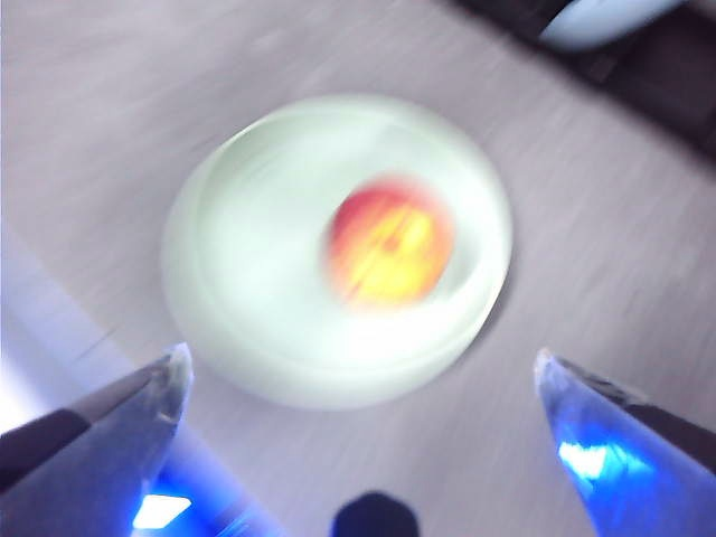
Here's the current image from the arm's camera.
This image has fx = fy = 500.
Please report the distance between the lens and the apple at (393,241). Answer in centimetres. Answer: I'd estimate 26.0 cm.
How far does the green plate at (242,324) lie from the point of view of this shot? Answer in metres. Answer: I'd estimate 0.315 m.
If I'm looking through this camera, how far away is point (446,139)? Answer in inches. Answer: I'd estimate 14.2 in.
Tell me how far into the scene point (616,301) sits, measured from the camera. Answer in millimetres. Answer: I'd say 316 mm.
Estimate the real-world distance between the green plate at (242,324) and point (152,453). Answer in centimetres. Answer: Best guess: 23.3 cm.
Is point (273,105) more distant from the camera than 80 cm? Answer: no
